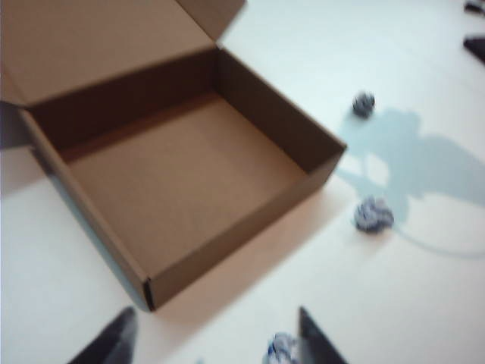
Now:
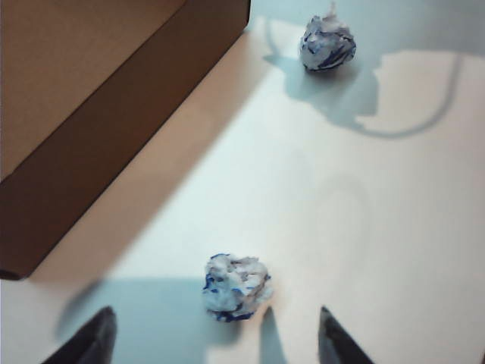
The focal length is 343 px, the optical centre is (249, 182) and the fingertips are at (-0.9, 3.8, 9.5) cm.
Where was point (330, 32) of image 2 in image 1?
[379, 209]
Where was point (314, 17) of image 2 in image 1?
[371, 196]
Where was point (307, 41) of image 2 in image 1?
[363, 209]
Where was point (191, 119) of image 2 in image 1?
[272, 239]
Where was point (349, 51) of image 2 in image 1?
[390, 224]
